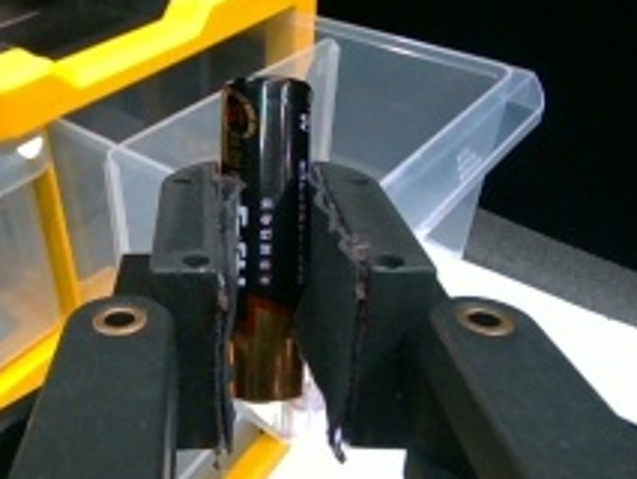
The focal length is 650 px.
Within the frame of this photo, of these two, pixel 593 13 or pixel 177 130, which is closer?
pixel 177 130

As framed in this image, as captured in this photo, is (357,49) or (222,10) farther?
(357,49)

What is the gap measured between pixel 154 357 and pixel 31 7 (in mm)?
202

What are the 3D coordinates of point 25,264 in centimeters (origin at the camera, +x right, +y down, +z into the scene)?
(-9.4, 0.9, 19.6)

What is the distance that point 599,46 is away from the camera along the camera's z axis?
3.826 ft

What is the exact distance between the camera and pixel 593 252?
4.607ft

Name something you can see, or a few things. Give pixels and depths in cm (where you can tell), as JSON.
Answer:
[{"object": "battery", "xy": [264, 235], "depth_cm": 9.6}, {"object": "clear drawer", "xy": [405, 121]}]

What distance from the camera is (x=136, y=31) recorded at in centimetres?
20.5

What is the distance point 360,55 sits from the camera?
0.248 meters

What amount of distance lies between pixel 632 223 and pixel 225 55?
123.7 cm

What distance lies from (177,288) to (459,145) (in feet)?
0.409

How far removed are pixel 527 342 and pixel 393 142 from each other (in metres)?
0.191

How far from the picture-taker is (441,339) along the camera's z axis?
0.073 metres

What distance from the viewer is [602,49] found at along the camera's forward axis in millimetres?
1167

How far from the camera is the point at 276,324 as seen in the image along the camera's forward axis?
97mm

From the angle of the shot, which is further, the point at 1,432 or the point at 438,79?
the point at 438,79

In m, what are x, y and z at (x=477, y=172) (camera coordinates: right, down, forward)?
(0.042, -0.019, 0.185)

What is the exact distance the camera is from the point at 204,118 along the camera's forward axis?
20.0cm
